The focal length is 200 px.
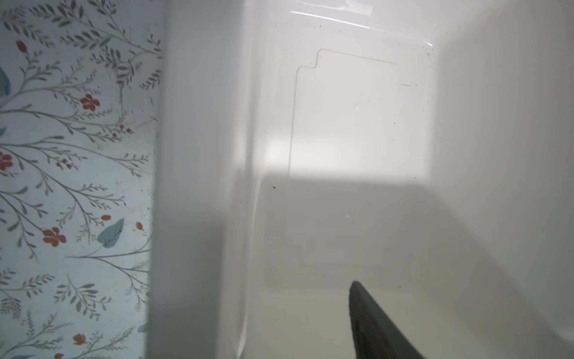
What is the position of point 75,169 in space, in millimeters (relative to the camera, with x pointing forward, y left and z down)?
(194, 204, -9)

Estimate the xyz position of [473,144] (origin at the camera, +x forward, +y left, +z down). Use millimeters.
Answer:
(192, -177, -31)

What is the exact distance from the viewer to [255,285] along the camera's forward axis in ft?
0.669

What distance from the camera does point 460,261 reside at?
0.192 metres

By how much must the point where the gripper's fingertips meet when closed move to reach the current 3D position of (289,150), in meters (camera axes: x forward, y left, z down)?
(0.114, -0.003, -0.079)

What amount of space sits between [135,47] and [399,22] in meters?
0.260

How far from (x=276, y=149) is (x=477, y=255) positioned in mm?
203

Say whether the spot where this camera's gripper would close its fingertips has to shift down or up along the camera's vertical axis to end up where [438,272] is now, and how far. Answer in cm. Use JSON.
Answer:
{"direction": "down", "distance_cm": 4.0}

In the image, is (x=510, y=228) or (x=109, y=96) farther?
(x=109, y=96)

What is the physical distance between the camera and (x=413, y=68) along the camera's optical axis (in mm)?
218

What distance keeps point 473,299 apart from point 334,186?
0.495 ft

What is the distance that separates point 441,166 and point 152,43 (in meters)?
0.318

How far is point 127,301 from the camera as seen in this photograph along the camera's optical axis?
0.214 metres

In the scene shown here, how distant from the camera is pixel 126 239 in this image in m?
0.207

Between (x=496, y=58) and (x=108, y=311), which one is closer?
(x=496, y=58)

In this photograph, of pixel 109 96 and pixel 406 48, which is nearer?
pixel 109 96

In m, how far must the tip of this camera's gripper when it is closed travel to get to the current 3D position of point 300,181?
0.131

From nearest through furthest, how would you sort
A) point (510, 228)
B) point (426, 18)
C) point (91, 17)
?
point (510, 228)
point (91, 17)
point (426, 18)

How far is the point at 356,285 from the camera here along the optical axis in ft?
0.268

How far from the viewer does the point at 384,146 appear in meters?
0.226

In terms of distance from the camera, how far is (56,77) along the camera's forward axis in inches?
7.21

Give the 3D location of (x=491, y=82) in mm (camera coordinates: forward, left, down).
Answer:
(177, -180, -80)

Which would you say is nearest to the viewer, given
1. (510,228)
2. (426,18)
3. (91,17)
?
(510,228)

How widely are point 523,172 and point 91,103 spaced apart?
0.375 meters

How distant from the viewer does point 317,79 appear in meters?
0.206

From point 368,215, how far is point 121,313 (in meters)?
0.288

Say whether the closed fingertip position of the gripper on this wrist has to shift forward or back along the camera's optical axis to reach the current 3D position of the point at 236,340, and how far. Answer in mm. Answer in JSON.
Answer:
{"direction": "back", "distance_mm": 29}
